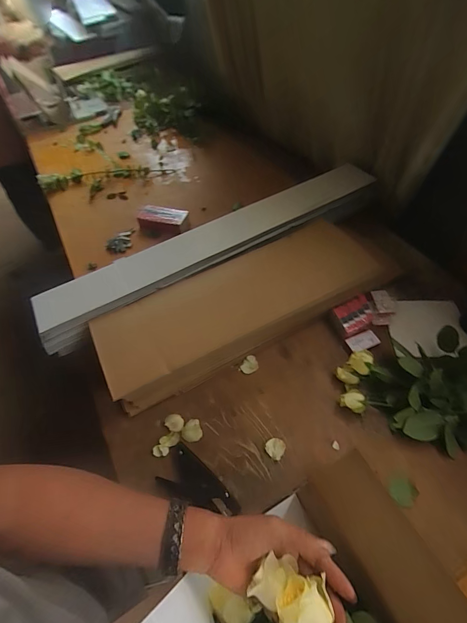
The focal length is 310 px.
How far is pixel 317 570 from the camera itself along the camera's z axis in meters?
0.343

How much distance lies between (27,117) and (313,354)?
4.905 feet

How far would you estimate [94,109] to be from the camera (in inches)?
53.46

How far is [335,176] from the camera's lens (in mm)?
932

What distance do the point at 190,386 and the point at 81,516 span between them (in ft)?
1.142

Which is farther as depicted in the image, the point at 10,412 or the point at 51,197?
the point at 10,412

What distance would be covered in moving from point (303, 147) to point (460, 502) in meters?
1.275

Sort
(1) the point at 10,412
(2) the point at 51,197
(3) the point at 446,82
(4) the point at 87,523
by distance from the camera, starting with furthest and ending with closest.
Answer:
(1) the point at 10,412 > (2) the point at 51,197 > (3) the point at 446,82 > (4) the point at 87,523

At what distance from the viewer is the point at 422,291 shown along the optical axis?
78.7 centimetres

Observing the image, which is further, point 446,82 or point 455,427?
point 446,82

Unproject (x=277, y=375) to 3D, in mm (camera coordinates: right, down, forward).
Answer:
(95, 139, 681)

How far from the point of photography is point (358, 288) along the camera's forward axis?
73.1cm

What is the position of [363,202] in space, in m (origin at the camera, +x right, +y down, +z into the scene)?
(0.380, -0.320, 0.920)

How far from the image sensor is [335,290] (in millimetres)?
702

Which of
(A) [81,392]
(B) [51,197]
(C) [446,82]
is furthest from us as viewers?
(A) [81,392]

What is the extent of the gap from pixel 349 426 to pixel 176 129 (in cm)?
124.2

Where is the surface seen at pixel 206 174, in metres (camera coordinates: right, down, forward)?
(-0.097, -0.496, 1.137)

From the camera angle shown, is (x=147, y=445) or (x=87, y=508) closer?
(x=87, y=508)

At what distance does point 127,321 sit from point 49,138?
102.0 centimetres

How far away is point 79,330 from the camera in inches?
27.05

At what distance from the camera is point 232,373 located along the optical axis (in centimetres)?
68.3

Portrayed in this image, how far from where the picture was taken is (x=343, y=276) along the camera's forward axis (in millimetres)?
718

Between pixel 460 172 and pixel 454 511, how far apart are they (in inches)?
27.88
